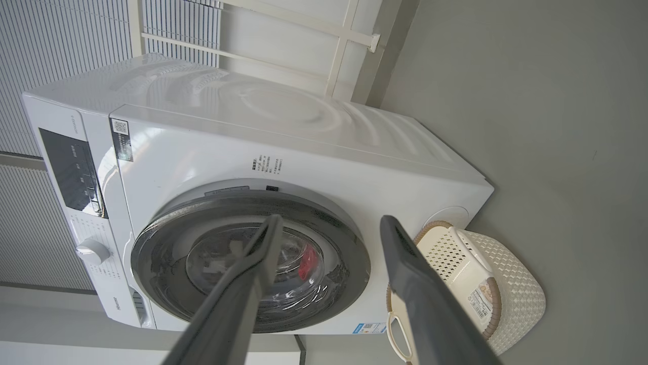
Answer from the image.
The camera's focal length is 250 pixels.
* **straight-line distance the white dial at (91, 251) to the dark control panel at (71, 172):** 0.171 meters
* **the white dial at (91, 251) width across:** 0.055 meters
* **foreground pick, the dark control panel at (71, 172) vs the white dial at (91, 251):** The dark control panel
